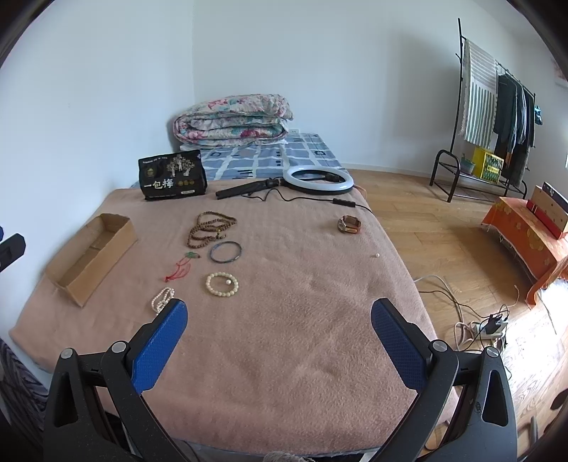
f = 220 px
> How far would I have to move to get from the point at (312,240) to the point at (183,161) in a straight line in centimeters?
Around 48.3cm
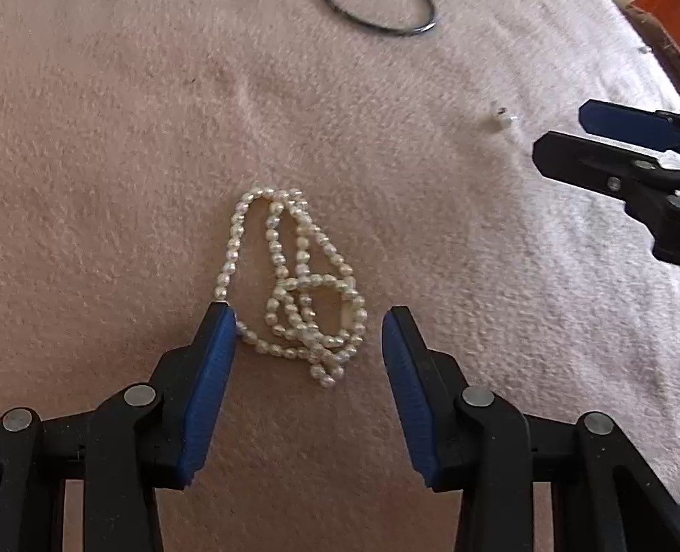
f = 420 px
> How far would I have to move to get from the point at (535,434) to the point at (646,115) in a straight line in centimeters?
Around 17.7cm
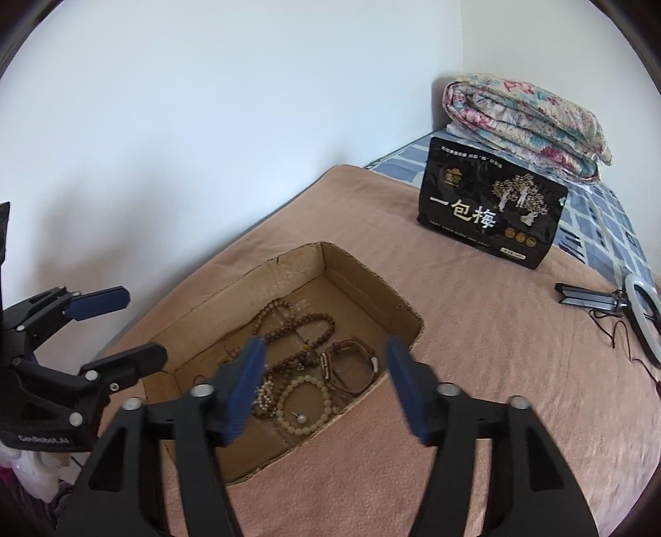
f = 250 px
> How far would I have to move to get from the point at (370,136) to the point at (151,209) in a straight line in centimeters?
Around 55.9cm
